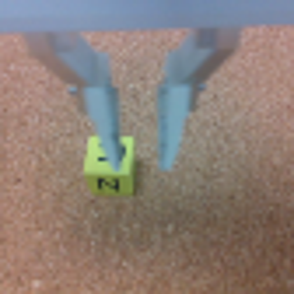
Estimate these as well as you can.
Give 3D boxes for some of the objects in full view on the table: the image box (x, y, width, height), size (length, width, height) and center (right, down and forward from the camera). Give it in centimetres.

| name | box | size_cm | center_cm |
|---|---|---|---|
| yellow cube | [84, 136, 52, 60] | [3.8, 3.8, 3.5] | [-2.7, 1.5, 28.9] |

